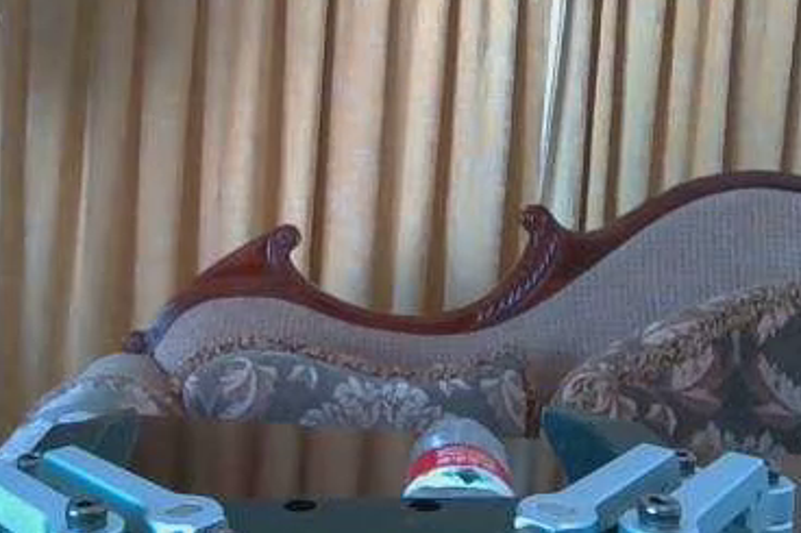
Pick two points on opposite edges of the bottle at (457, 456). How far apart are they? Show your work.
True size ≈ 5.8 cm
Edge pixels: (412, 456), (506, 456)
Size in pixels = 506 − 412 = 94 px
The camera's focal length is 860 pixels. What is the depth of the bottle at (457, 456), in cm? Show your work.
Depth = focal length × true size ÷ size in pixels = 860 × 5.8 ÷ 94 = 53.1 cm
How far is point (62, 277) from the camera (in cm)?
249.2
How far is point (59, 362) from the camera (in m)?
2.50
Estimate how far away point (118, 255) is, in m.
2.48
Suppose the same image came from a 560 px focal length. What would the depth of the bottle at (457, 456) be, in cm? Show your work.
Depth = focal length × true size ÷ size in pixels = 560 × 5.8 ÷ 94 = 34.6 cm
